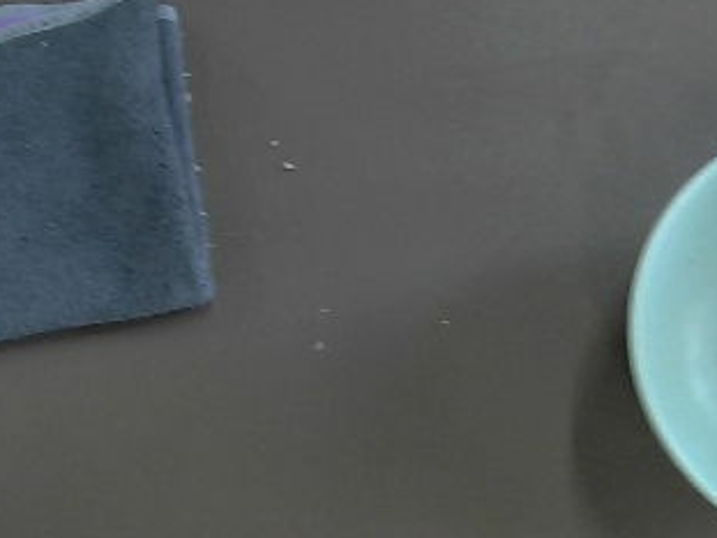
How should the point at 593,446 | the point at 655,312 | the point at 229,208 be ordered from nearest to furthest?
the point at 655,312
the point at 593,446
the point at 229,208

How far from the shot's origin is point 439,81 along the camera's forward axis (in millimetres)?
407

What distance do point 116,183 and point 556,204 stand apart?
0.527 ft

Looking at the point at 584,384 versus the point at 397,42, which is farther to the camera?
the point at 397,42

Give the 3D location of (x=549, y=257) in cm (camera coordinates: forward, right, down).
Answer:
(39.0, 6.9, -0.4)

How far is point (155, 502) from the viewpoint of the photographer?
377 mm

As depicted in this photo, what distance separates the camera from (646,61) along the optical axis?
40.5cm

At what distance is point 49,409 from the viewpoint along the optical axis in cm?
38.6

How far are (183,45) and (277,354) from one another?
0.413 ft

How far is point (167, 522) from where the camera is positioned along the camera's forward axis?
375mm

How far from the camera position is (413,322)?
0.387 meters

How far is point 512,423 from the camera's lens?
14.87 inches

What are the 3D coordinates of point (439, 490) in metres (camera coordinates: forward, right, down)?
(0.374, 0.029, 0.078)

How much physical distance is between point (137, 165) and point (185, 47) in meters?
0.056

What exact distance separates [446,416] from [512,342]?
36 mm

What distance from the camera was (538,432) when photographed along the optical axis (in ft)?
1.236

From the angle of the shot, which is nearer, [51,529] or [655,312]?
[655,312]

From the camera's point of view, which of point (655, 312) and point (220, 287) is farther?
point (220, 287)

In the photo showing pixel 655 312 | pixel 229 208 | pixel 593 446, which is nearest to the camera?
pixel 655 312

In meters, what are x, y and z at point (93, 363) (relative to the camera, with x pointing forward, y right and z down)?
(0.389, -0.098, 0.035)

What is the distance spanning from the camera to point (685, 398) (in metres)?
0.353

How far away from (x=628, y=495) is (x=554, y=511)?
0.026 metres

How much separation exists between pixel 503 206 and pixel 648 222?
0.170ft
